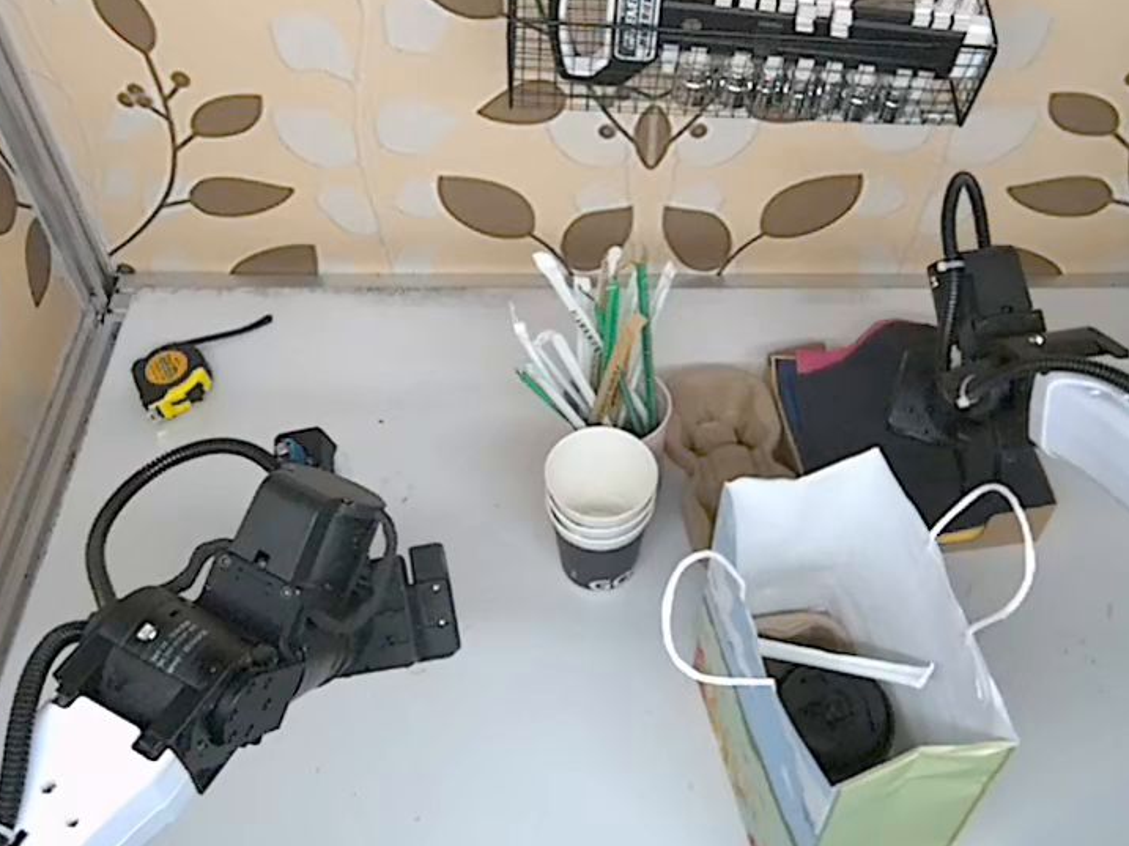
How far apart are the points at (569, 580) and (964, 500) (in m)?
0.392
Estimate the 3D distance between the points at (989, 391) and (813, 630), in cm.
26.6
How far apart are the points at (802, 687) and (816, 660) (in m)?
0.021
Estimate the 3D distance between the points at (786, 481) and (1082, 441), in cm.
17.8
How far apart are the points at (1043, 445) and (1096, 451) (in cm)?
5.2
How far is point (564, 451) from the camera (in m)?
0.918
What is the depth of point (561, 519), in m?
0.902
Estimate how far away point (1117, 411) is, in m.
0.653
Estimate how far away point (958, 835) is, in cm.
75.0
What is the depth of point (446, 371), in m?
0.891
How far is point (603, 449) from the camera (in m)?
0.917
